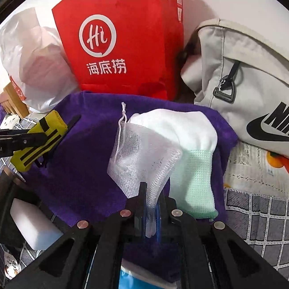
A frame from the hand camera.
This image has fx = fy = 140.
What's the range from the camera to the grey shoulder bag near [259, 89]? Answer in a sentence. From the viewpoint of this photo, the grey shoulder bag near [259, 89] is 121 millimeters away.
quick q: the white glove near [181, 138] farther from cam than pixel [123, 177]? no
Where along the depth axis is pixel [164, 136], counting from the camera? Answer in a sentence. Relative to the camera, pixel [164, 136] sits at a depth of 119 millimeters.
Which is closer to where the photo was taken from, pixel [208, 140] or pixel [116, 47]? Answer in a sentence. Pixel [208, 140] and pixel [116, 47] differ in depth, and the closer of them is pixel [208, 140].
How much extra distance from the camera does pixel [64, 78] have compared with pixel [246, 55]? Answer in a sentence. The camera's distance to pixel [64, 78] is greater than its distance to pixel [246, 55] by 166 millimeters.
